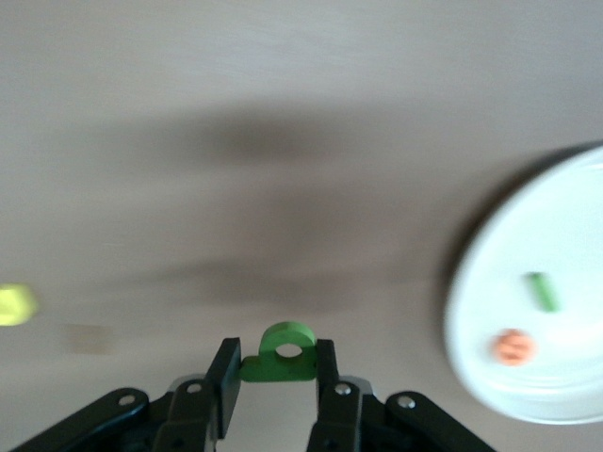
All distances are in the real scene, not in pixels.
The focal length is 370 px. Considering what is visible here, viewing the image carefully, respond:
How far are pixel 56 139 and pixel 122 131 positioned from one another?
0.036 meters

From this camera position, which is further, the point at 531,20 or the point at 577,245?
the point at 577,245

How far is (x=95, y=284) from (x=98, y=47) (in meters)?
0.138

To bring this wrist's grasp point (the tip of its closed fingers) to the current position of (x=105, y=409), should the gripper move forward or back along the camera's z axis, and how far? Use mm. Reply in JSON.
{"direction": "back", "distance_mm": 59}

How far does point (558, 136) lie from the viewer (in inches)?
8.26

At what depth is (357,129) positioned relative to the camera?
0.204 meters

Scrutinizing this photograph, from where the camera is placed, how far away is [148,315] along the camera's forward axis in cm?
23.7

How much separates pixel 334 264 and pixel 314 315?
0.040 metres

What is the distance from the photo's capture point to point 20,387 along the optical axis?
0.251 meters

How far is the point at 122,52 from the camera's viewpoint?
0.185 metres

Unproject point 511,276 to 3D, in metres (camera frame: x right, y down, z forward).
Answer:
(0.134, 0.032, 0.234)

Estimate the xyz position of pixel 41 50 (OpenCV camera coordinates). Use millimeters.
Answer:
(-132, -90, 183)

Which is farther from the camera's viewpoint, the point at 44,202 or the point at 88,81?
the point at 44,202

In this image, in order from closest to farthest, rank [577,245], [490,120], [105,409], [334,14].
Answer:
[105,409] < [334,14] < [490,120] < [577,245]

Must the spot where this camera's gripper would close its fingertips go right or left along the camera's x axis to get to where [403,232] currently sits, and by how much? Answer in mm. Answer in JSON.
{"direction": "right", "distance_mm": 72}

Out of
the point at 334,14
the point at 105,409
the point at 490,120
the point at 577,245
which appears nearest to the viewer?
the point at 105,409

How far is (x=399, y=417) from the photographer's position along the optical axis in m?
0.102

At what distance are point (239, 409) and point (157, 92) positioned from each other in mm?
221

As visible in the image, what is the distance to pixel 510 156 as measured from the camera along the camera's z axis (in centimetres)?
21.2

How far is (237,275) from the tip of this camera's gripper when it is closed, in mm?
79

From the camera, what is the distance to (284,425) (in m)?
0.275

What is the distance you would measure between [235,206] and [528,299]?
201 millimetres

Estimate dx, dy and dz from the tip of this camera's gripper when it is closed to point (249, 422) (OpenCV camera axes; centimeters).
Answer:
(-3.0, 8.7, 10.9)

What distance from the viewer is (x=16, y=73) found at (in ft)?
0.609

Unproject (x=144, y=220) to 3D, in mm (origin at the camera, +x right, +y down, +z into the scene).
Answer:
(-94, -4, 215)

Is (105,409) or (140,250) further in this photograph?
(140,250)

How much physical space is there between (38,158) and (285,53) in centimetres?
14.8
